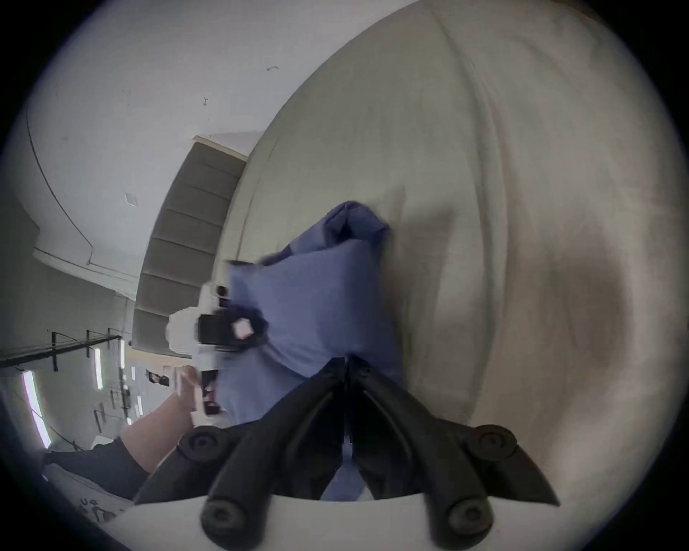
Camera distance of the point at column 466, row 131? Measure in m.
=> 0.093 m
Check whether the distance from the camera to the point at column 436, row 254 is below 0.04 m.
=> nope
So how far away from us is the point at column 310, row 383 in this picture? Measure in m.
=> 0.081 m
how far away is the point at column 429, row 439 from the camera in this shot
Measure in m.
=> 0.045 m
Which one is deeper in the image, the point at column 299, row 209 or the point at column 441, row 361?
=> the point at column 299, row 209
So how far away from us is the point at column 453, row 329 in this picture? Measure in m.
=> 0.084 m
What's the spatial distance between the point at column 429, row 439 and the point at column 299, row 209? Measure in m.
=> 0.234 m
